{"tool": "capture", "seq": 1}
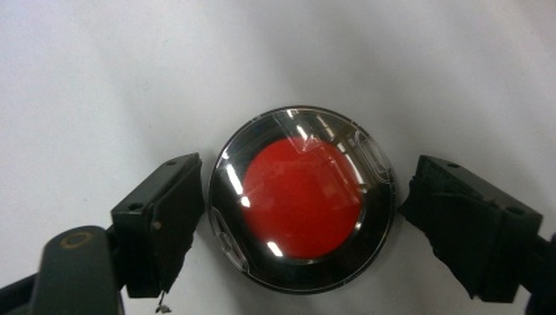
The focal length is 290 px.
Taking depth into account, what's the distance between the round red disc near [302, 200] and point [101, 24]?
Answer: 3.9 in.
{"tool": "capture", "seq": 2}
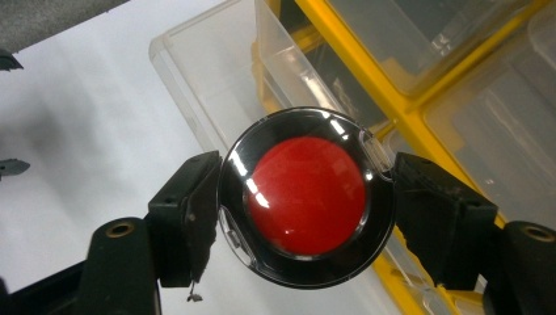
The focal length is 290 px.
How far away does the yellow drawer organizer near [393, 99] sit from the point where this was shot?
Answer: 5.8 in.
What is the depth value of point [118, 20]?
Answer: 15.7 in.
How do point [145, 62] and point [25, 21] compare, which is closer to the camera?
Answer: Point [145, 62].
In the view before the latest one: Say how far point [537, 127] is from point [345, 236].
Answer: 3.2 in.
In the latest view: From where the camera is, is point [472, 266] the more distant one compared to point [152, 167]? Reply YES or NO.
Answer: NO.
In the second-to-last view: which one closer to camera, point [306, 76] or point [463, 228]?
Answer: Point [463, 228].
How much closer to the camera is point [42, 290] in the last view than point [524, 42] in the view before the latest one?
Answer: 1.8 in.
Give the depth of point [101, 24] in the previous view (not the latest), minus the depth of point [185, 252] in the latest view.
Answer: 1.5 in.
